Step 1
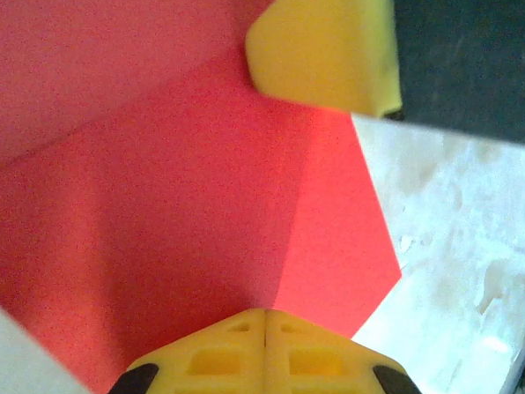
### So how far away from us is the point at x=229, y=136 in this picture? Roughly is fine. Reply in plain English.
The camera is 0.09 m from the point at x=229, y=136.

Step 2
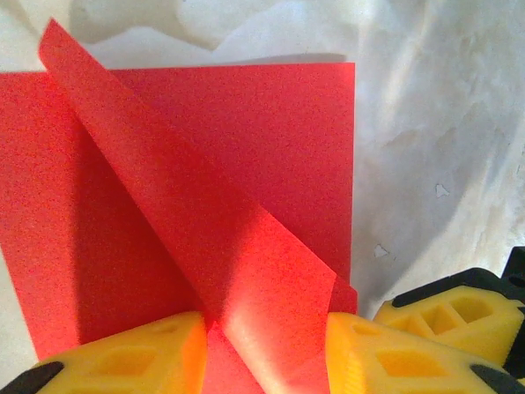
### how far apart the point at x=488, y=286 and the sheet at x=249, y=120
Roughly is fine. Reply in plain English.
It's about 0.10 m.

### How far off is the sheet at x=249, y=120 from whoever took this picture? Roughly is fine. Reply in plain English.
0.09 m, roughly.

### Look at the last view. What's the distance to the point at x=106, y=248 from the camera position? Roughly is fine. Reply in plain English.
Roughly 0.07 m from the viewpoint.

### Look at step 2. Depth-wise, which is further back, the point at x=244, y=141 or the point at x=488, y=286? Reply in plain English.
Farther: the point at x=488, y=286

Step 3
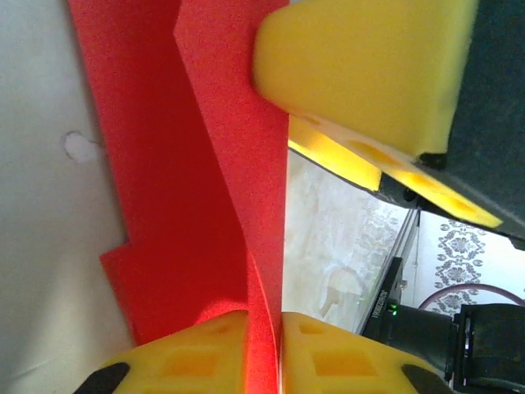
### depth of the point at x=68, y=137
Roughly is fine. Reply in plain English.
Approximately 0.06 m.

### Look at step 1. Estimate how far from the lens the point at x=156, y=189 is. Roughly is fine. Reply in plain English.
I'd say 0.08 m.

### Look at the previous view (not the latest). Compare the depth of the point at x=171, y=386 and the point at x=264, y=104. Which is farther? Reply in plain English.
I'd go with the point at x=264, y=104.

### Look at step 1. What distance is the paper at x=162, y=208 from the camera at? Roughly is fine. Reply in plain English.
0.08 m from the camera.

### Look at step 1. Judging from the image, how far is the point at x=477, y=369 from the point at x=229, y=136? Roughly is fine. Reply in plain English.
0.20 m

